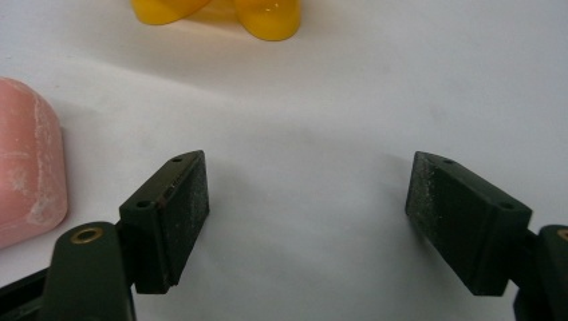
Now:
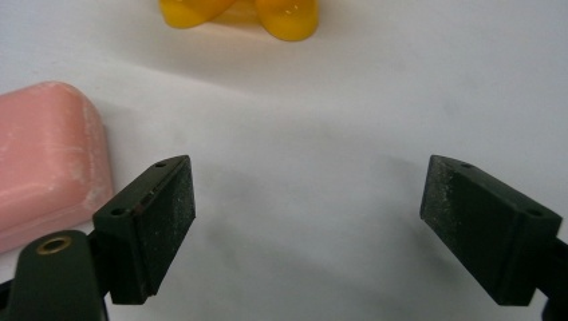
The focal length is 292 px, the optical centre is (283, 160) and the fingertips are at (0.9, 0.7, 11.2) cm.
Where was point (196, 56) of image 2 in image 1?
[169, 55]
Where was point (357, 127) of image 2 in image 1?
[340, 131]
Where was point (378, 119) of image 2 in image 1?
[363, 123]
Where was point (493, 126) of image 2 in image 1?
[482, 131]
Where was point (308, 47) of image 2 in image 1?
[290, 47]
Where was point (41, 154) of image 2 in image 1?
out of view
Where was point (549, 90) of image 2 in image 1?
[537, 95]
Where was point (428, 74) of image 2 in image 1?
[413, 77]
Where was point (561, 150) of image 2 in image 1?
[551, 157]
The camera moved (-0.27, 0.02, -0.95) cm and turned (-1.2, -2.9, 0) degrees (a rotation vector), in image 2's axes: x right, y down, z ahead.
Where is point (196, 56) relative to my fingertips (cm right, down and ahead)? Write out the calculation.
Match in image 1: (169, 55)
Lens distortion: small
With the camera's turn undone = (169, 55) rotated by (1.2, 2.9, 0) degrees = (185, 50)
Disparity in x = 185 − 196 = -11 px
Pixels from centre = 185 − 283 = -98 px
Depth = (focal length × move right − pixels from centre × move ahead) ÷ disparity = (292 × (-0.27) − (-98) × (-0.95)) ÷ (-11) = (-78.84 − 93.1) ÷ (-11) = -171.94 ÷ (-11) = 15.6 cm
Right of the camera = (x − centre x) × depth ÷ focal length = (196 − 283) × 15.6 ÷ 292 = -4.6 cm
Down from the camera = (y − centre y) × depth ÷ focal length = (56 − 160) × 15.6 ÷ 292 = -5.6 cm
Offset = (right, down, depth) − fingertips = (-4.6, -5.6, 15.6) − (0.9, 0.7, 11.2) = (-5.5, -6.3, 4.4) cm
Between the fingers? no
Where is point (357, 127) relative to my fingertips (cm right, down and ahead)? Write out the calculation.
Match in image 1: (340, 131)
Lens distortion: small
With the camera's turn undone = (340, 131) rotated by (1.2, 2.9, 0) degrees = (356, 124)
Disparity in y = 124 − 127 = -3 px, too small to triangulate
Depth ≈ 12.6 cm
Right of the camera = (x − centre x) × depth ÷ focal length = (357 − 283) × 12.6 ÷ 292 = 3.2 cm
Down from the camera = (y − centre y) × depth ÷ focal length = (127 − 160) × 12.6 ÷ 292 = -1.4 cm
Offset = (right, down, depth) − fingertips = (3.2, -1.4, 12.6) − (0.9, 0.7, 11.2) = (2.3, -2.1, 1.4) cm
Between the fingers? no
